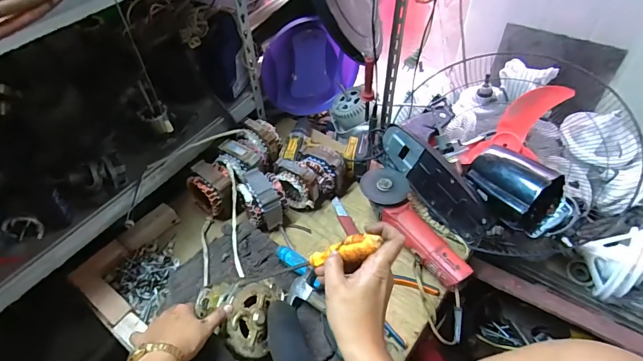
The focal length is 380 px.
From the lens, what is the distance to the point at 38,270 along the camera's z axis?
2.301ft

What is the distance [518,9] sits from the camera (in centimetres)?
113.0

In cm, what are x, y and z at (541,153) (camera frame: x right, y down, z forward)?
(48.6, -5.9, 83.8)

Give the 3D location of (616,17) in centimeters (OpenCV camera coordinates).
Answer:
(76.3, -42.1, 98.1)

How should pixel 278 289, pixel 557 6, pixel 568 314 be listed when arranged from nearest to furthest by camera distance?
pixel 278 289
pixel 568 314
pixel 557 6

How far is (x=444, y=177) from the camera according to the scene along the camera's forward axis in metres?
0.754

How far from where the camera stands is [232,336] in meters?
0.545

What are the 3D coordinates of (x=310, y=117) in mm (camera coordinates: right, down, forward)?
(-38, -216, 1305)

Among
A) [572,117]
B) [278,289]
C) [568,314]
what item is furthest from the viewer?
[572,117]

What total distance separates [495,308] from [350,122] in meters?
0.588

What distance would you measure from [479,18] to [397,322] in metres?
0.999

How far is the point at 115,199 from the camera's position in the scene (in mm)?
783

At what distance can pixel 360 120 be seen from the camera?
3.352 feet

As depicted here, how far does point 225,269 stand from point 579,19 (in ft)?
3.700

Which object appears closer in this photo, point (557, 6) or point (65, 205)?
point (65, 205)

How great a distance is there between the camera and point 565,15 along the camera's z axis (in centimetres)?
106.1

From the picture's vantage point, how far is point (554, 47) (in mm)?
981

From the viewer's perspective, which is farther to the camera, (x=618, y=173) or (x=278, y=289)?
(x=618, y=173)

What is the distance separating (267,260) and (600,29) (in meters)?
1.058

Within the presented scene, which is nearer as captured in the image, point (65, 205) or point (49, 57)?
point (65, 205)

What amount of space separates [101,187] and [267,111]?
19.55 inches

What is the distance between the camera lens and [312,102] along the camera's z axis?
109.2cm

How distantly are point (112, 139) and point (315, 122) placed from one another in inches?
23.63
